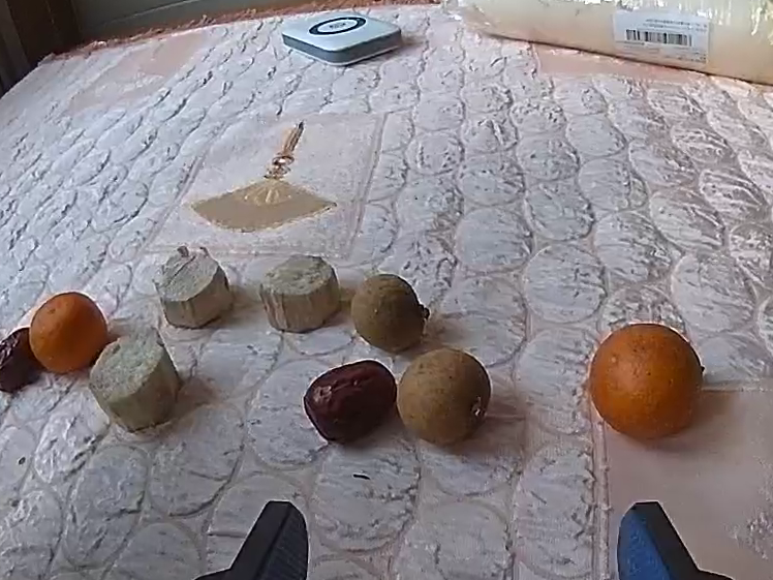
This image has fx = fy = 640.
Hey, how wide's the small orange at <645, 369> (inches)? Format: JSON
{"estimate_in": 1.2}
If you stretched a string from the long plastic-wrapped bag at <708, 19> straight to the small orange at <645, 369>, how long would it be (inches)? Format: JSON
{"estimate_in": 10.9}
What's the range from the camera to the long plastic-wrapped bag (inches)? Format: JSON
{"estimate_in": 12.6}
